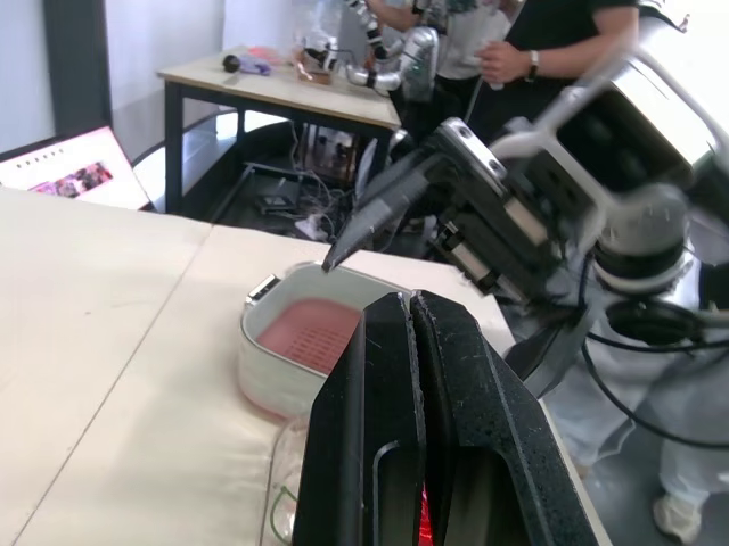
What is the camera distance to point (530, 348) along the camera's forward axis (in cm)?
17.4

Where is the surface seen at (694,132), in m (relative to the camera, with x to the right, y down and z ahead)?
(0.104, -0.045, 0.142)

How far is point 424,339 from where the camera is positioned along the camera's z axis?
75 millimetres

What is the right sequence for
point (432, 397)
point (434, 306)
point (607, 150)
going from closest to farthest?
point (432, 397) < point (434, 306) < point (607, 150)

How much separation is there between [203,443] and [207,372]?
2.85 inches

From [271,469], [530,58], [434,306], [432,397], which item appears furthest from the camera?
[530,58]

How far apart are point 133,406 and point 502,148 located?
12.95 inches

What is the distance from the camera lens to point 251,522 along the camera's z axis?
0.284 metres

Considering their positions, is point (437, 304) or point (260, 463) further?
point (260, 463)

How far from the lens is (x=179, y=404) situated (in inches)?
13.97

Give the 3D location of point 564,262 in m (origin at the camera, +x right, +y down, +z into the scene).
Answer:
(0.076, -0.004, 0.174)

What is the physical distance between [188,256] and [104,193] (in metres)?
0.504

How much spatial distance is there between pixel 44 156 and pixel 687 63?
0.986 m

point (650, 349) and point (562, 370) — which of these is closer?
point (562, 370)

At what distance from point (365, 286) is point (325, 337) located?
0.229ft

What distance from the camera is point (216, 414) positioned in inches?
13.84

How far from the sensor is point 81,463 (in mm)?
299

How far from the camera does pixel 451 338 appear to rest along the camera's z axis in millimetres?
74

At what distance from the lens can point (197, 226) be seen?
61.1 cm

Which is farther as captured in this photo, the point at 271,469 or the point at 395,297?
the point at 271,469

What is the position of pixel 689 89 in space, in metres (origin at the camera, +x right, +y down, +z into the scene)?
(0.103, -0.059, 0.143)

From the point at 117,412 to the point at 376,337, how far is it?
342 mm

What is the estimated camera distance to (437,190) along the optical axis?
0.577 feet
